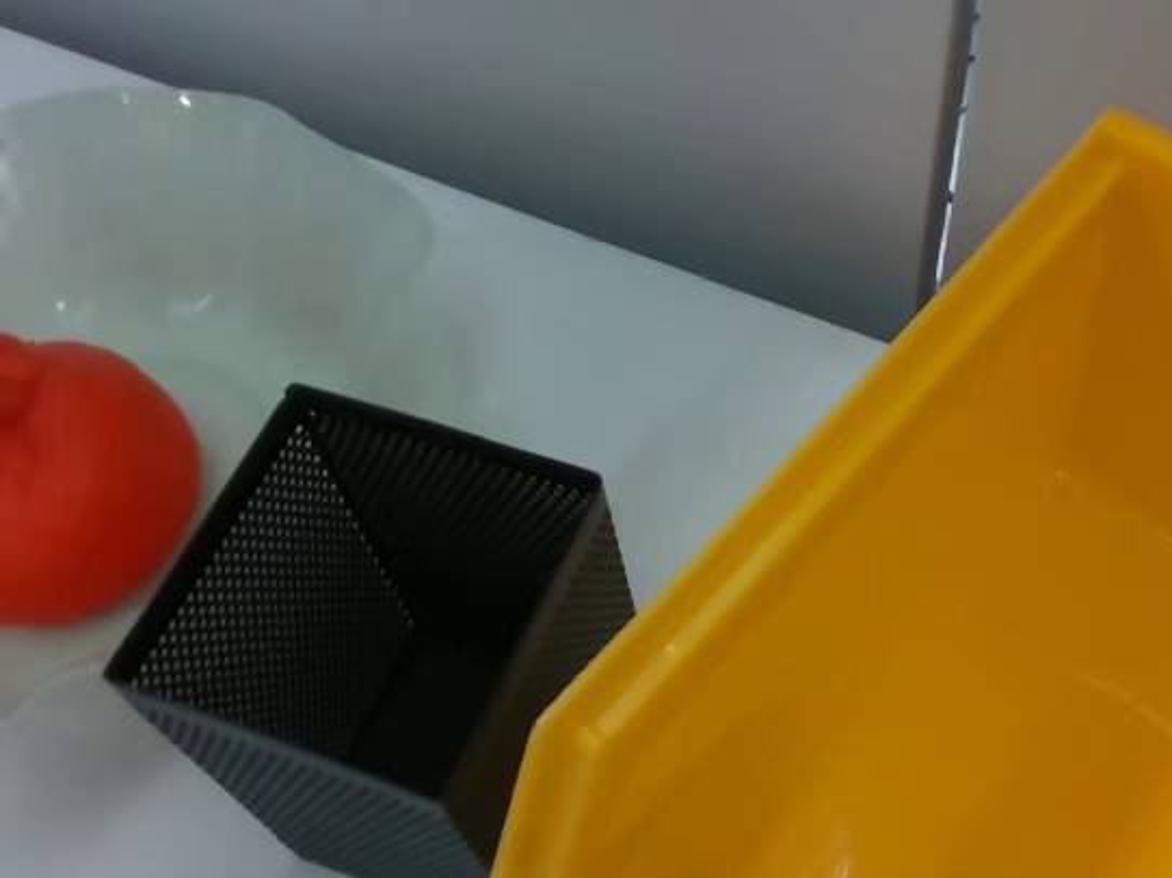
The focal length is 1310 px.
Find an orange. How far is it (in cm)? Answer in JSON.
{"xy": [76, 507], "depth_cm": 34.2}
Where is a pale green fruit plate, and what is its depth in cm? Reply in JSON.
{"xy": [195, 195], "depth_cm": 40.8}
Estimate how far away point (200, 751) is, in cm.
26.2
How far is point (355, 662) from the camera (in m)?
0.327
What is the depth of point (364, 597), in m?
0.322
